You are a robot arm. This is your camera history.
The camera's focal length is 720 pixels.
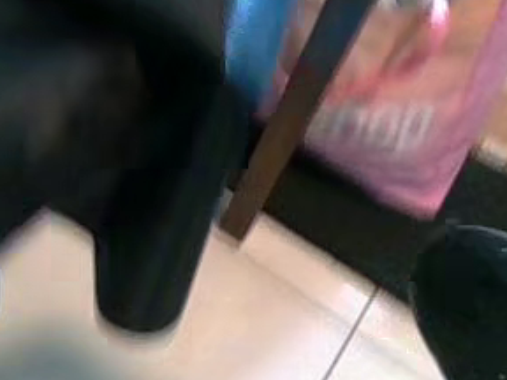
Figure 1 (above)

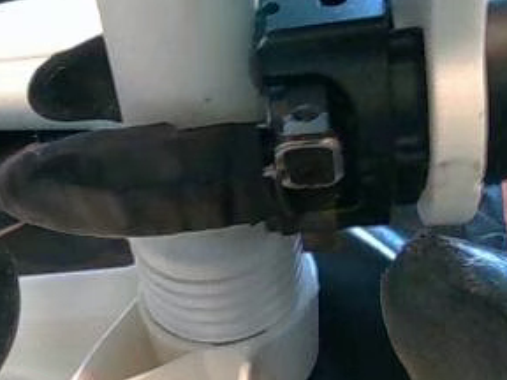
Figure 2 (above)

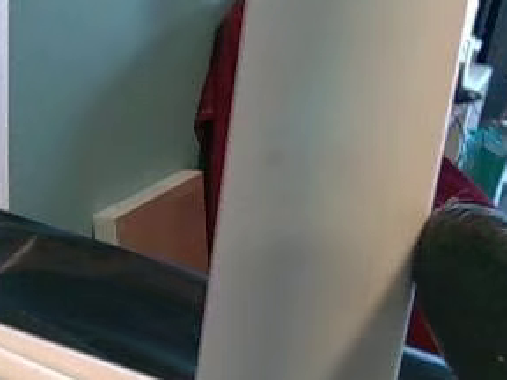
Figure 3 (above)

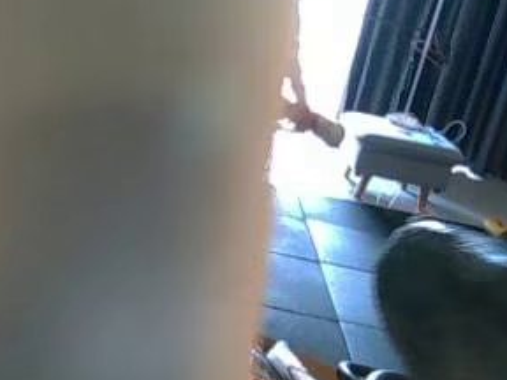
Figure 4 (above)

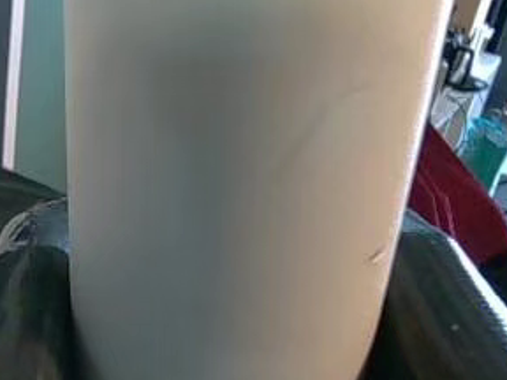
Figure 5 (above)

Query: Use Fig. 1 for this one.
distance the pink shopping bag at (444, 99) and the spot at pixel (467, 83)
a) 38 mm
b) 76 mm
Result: a
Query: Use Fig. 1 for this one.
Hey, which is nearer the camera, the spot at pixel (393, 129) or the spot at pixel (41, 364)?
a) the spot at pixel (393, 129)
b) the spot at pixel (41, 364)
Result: b
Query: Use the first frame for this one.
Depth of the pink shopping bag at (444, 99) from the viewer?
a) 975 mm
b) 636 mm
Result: a
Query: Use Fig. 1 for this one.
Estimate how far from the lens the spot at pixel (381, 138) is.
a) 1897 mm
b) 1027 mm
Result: b
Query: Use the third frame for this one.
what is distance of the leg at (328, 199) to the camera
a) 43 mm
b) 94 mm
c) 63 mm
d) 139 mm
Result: b
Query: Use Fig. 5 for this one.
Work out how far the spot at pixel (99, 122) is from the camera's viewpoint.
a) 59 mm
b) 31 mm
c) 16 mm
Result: a
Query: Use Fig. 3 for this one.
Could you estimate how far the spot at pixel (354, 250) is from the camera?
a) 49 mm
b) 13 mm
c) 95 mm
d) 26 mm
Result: c
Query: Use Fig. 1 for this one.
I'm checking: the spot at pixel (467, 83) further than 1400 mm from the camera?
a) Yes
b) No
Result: b
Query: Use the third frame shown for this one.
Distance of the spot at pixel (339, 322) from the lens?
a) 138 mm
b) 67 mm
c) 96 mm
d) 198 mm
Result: c
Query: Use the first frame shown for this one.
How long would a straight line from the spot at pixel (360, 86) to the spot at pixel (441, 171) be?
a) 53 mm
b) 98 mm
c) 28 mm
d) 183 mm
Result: d
